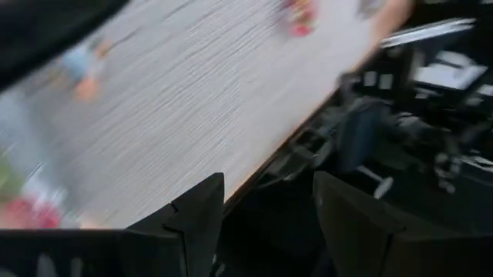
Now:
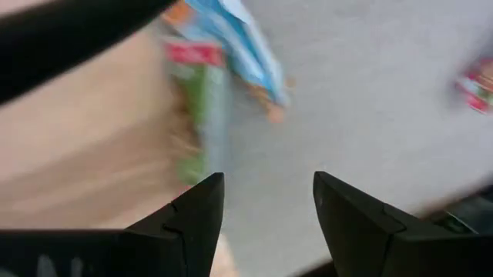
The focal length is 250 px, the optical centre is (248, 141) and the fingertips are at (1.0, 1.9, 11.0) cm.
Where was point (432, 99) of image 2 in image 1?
[264, 34]
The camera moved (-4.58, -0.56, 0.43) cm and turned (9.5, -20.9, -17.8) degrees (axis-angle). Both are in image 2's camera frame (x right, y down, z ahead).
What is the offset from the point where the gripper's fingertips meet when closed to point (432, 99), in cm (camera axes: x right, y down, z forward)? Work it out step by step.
Same point in image 1: (264, 34)
Lens distortion: small
Without the rotation = (264, 34) rotated by (-9.5, 20.9, 17.8) degrees = (386, 96)
Parallax in x = 386 - 432 = -46 px
Pixels from centre = 386 - 248 = 138 px
Depth = (focal length * move right - pixels from centre * move ahead) / parallax = (250 * (-4.58) - 138 * 0.43) / (-46) = (-1145 - 59.34) / (-46) = -1204.34 / (-46) = 26.2 cm
Right of the camera ~ 19.6 cm
Down from the camera ~ -4.4 cm
From the fingertips = (right, down, depth) - fingertips = (19.6, -4.4, 26.2) - (1.0, 1.9, 11.0) = (18.6, -6.3, 15.2) cm
Would closing now pinch that exact spot? no
